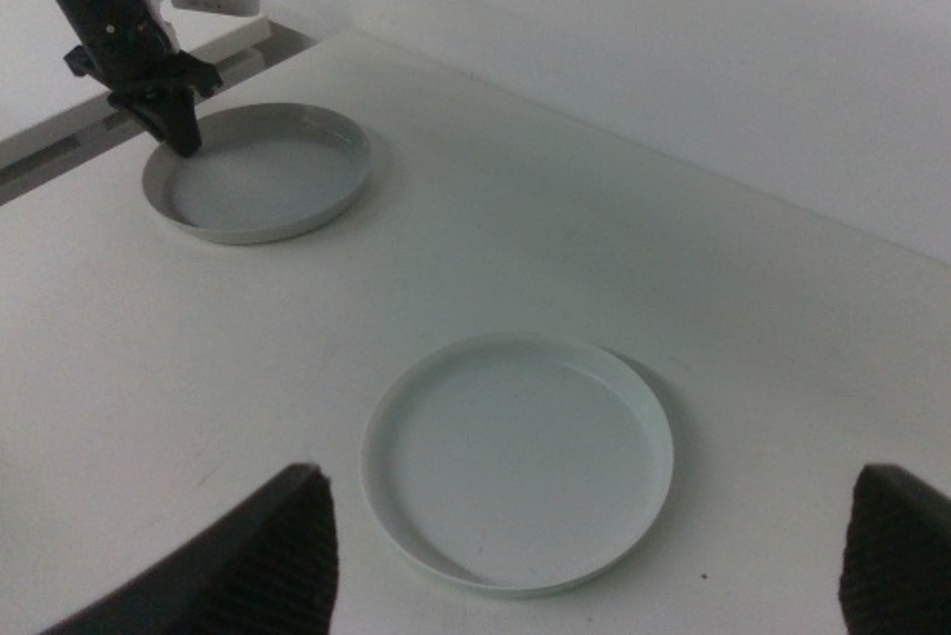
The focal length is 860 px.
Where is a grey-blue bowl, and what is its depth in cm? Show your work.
Location: (262, 174)
Endpoints: (148, 196), (372, 151)
Span in pixels = √((372 − 148)² + (196 − 151)²) = 228 px
Real span ≈ 18.6 cm
Depth = focal length × real span / span in pixels = 860 × 18.6 / 228 = 70.2 cm
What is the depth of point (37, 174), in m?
0.827
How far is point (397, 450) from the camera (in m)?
0.527
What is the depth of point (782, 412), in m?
0.559
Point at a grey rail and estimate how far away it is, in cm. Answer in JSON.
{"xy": [56, 149], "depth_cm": 83.6}
